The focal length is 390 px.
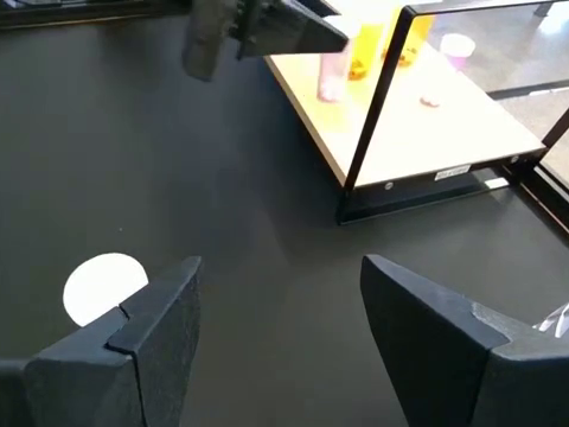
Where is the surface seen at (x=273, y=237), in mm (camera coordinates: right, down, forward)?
(-10, 20, 319)

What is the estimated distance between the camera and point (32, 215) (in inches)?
12.08

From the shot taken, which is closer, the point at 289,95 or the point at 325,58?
the point at 325,58

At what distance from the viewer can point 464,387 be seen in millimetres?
67

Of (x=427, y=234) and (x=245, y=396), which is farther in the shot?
(x=427, y=234)

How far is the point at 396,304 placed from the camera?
8.8 cm

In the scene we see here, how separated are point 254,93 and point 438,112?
0.201 metres

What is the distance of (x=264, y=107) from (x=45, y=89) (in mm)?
252

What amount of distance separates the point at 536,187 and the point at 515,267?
10.2cm

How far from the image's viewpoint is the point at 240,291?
0.284m

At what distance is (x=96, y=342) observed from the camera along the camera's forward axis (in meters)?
0.058

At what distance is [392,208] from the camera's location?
35.3 cm

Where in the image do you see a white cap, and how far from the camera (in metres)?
[103, 286], 0.274 metres

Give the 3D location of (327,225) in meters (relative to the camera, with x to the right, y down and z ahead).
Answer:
(0.036, 0.011, 0.334)

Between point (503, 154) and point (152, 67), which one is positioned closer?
point (503, 154)

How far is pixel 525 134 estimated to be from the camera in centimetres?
36.5

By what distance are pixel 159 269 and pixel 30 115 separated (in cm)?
24.8

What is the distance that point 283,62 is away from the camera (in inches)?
16.08
